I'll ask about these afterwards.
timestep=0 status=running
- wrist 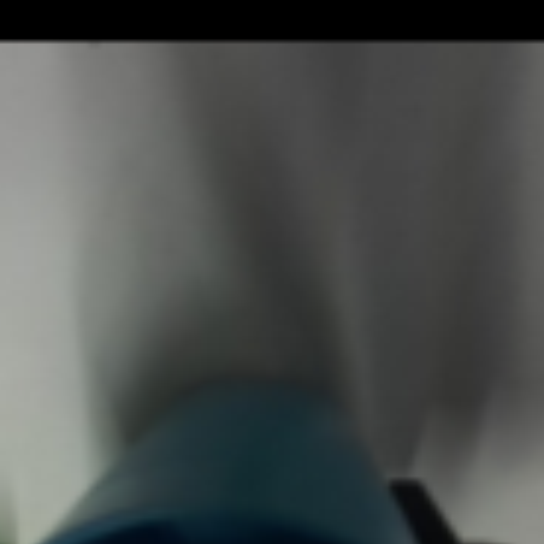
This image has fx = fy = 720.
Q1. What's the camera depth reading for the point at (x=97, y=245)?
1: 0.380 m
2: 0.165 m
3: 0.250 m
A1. 2

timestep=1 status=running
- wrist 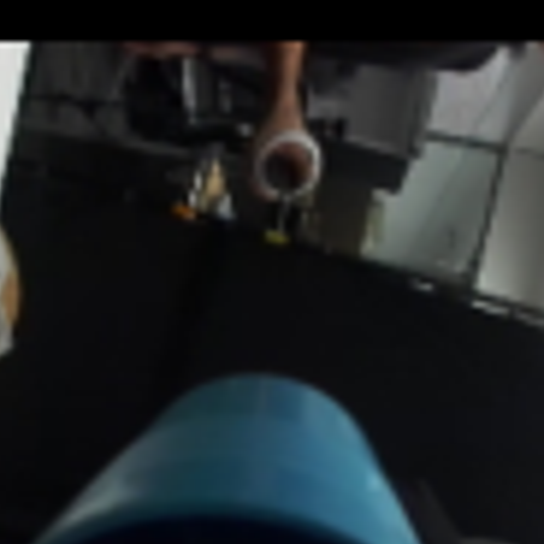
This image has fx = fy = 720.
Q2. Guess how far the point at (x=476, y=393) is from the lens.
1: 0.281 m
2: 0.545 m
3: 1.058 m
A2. 3

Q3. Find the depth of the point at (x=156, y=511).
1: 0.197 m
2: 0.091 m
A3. 2

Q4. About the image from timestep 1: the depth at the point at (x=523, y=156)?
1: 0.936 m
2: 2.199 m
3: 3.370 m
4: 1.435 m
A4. 3

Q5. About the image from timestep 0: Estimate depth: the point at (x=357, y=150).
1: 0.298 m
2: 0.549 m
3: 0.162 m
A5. 3

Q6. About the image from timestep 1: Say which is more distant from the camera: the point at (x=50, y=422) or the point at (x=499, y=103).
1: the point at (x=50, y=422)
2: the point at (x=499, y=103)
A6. 2

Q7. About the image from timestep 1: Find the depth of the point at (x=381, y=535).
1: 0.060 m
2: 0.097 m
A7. 2

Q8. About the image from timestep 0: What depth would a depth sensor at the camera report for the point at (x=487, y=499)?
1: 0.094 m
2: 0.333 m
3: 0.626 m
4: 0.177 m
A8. 4

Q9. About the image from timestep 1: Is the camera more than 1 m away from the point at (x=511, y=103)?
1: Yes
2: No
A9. 1

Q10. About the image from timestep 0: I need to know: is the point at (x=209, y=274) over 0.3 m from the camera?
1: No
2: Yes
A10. 1

